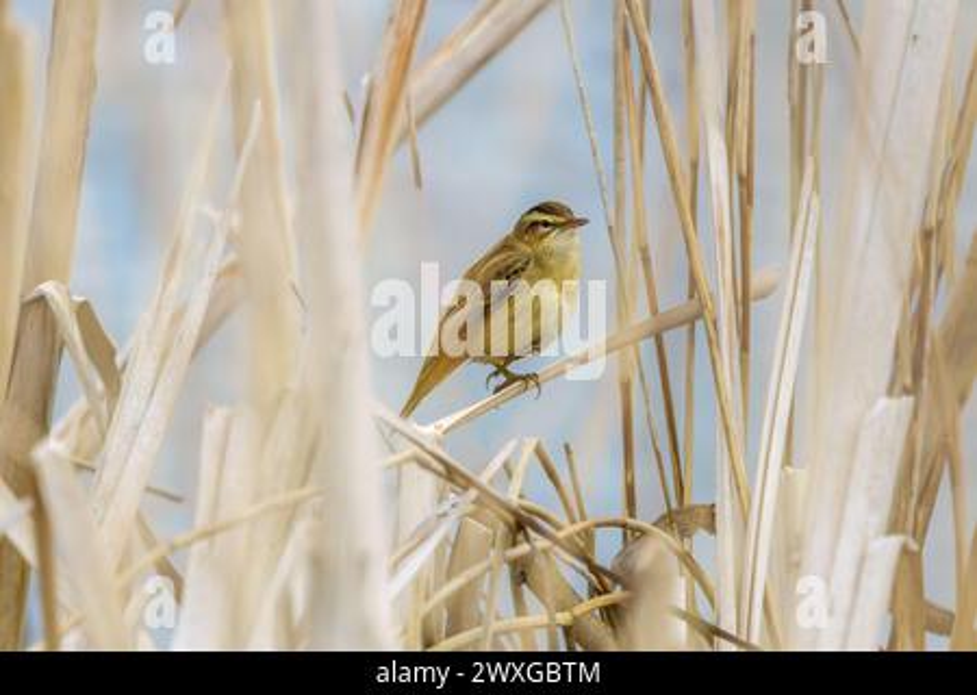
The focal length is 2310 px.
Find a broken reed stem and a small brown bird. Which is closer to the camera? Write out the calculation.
Broken reed stem: at (602, 352), depth ≈ 89.9 cm
Small brown bird: at (504, 298), depth ≈ 110.9 cm
Compare the depths: 89.9 < 110.9
Closer to the camera: broken reed stem
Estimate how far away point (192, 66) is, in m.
0.88
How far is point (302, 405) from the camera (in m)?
0.73
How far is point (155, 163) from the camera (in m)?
0.83
